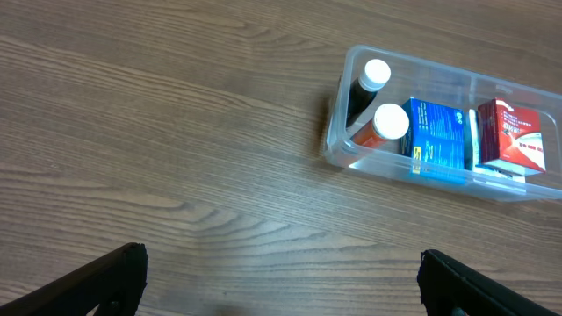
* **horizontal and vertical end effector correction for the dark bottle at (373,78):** Right: 9.8 cm, up: 1.5 cm
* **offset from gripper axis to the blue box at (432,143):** Right: 20.2 cm, down: 7.7 cm
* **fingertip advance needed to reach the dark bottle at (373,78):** 23.9 cm
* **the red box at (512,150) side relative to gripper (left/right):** Right
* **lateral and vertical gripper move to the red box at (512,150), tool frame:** Right: 28.6 cm, down: 7.3 cm
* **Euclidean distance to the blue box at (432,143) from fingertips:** 35.5 cm
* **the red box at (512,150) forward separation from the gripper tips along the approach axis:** 24.9 cm
